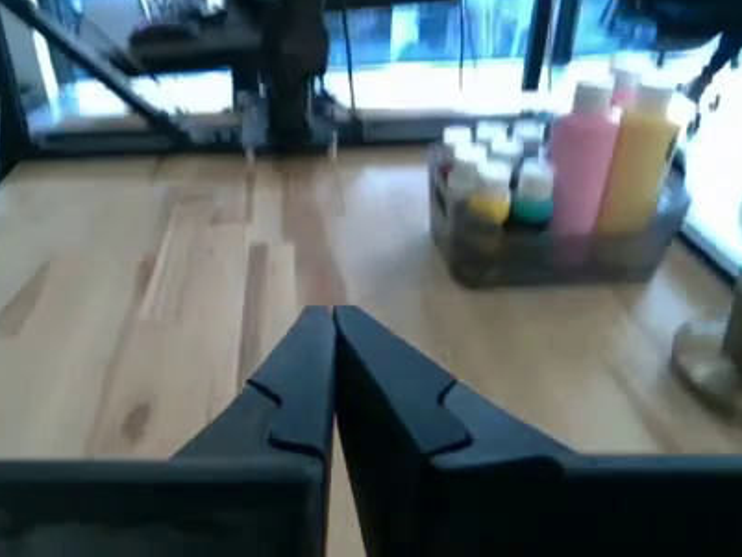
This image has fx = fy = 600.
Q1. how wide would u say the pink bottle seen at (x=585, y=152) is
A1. 4.6 cm wide.

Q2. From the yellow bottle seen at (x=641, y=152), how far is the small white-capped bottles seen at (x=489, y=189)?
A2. Somewhere around 12.1 cm.

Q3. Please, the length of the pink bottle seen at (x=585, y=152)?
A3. About 12.3 cm, I think.

